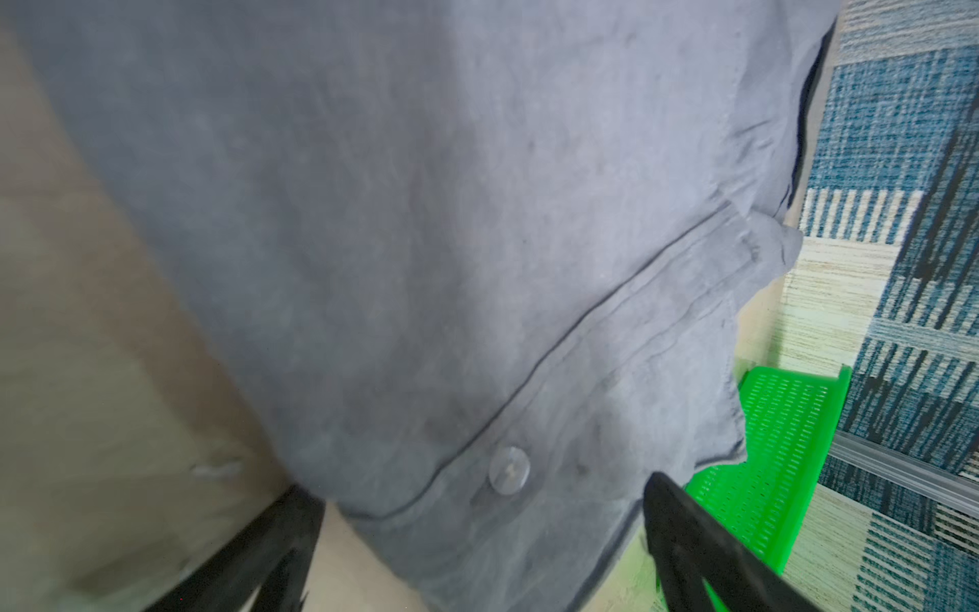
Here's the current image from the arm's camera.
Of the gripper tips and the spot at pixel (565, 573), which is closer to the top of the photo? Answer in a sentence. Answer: The gripper tips are nearer the top of the photo than the spot at pixel (565, 573).
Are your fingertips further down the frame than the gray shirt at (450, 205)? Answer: Yes.
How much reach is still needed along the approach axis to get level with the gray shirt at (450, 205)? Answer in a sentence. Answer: Ignoring sideways offset, the gray shirt at (450, 205) is ahead of the fingertips along the gripper's pointing direction by 1.7 centimetres.
